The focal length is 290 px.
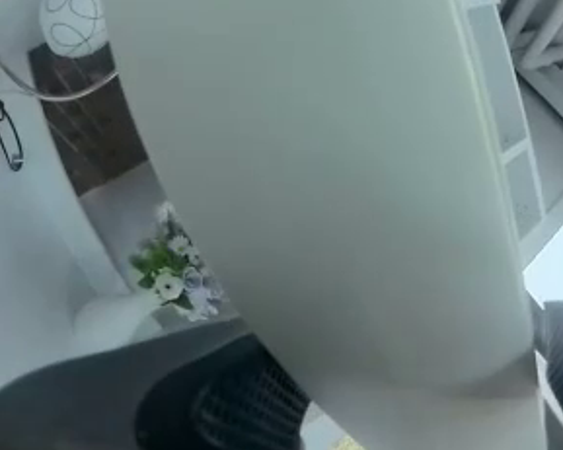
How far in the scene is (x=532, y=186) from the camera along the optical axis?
61.9 cm

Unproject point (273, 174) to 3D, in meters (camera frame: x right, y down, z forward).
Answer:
(-0.001, -0.008, 0.050)

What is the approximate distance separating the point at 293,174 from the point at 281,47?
20 mm

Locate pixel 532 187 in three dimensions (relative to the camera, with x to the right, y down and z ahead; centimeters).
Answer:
(69.3, -7.5, 62.2)

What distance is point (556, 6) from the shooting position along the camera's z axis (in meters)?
0.57

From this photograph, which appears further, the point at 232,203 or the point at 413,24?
the point at 232,203

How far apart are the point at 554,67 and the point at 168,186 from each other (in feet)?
6.11

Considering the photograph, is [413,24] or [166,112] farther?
[166,112]

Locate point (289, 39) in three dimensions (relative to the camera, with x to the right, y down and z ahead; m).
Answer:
(-0.001, -0.027, 0.040)

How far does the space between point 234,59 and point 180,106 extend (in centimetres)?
1.3

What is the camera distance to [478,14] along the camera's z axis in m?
0.50

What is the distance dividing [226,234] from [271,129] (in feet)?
0.07

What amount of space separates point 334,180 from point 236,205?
19mm

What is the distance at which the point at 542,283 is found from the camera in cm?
109.7

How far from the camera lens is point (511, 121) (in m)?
0.58

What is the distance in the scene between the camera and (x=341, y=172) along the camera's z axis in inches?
1.81

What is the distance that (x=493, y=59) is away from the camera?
20.99 inches

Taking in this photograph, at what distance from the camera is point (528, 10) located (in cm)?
70.3

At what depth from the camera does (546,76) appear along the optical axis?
940 mm

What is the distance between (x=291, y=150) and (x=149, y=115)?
0.03 m
